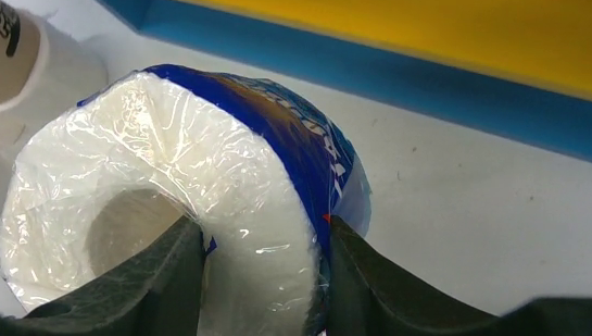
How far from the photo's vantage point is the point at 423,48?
12.36 inches

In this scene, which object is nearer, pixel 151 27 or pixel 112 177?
pixel 112 177

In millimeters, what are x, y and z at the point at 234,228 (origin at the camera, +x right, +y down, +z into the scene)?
(-17, 16, 126)

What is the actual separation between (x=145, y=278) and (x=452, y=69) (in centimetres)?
40.8

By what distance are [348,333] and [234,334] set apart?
48 mm

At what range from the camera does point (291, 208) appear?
12.2 centimetres

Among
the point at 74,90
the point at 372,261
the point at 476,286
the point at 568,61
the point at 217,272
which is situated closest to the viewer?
the point at 372,261

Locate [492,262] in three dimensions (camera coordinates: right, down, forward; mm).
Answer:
(168, 81, 413)

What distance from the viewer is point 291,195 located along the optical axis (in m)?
0.121

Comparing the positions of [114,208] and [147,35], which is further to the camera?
[147,35]

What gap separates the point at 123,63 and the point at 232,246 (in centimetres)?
47.7

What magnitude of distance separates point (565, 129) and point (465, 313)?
1.289 ft

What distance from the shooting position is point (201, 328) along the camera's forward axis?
131mm

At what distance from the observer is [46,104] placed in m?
0.466

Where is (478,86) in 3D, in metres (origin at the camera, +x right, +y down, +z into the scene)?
(0.164, -0.073, 0.432)

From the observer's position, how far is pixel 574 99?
16.16 inches

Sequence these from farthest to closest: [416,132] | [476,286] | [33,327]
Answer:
[416,132]
[476,286]
[33,327]

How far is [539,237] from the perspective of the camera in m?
0.409

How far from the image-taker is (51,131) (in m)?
0.137

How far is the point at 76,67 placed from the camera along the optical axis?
0.488m

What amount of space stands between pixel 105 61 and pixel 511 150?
44.8 centimetres

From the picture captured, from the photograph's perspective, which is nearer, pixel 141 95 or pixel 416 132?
pixel 141 95

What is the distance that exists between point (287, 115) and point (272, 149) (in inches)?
0.94
